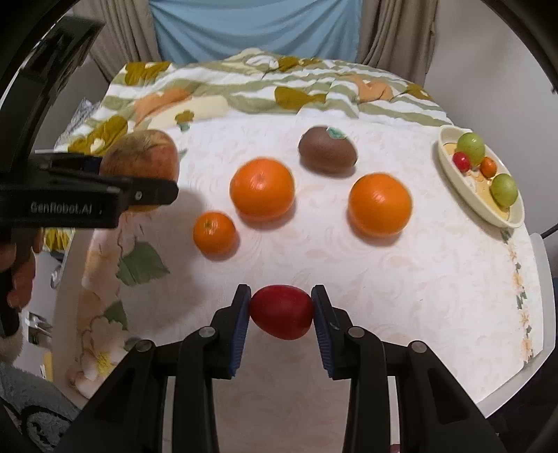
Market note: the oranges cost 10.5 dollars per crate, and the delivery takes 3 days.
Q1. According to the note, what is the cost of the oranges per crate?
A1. 10.5 dollars

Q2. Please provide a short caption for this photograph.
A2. A black gripper reaches over a white table scattered with round produce.

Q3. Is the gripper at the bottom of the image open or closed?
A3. Open, with its fingers apart

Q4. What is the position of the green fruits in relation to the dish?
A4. The green fruits are in the dish at the right side of the table.

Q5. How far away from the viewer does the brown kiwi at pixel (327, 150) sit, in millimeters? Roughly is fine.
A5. 196 mm

